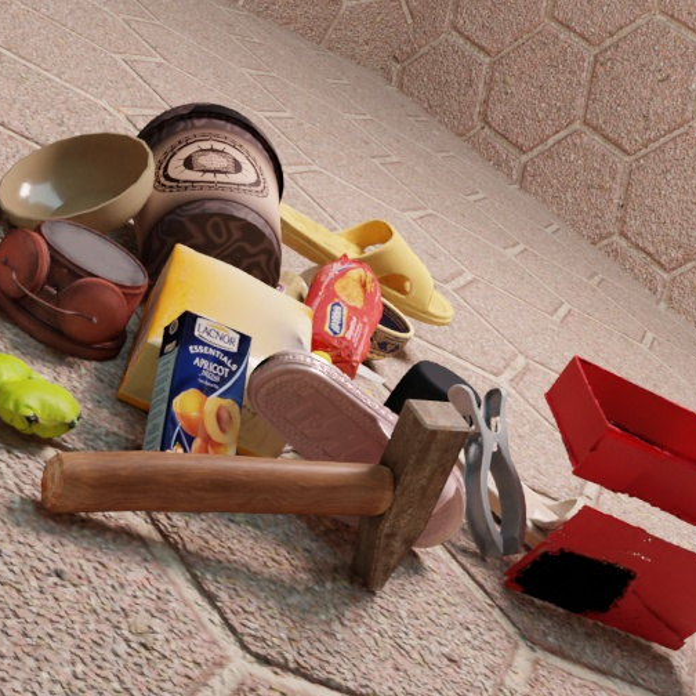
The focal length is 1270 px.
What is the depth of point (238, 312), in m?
1.060
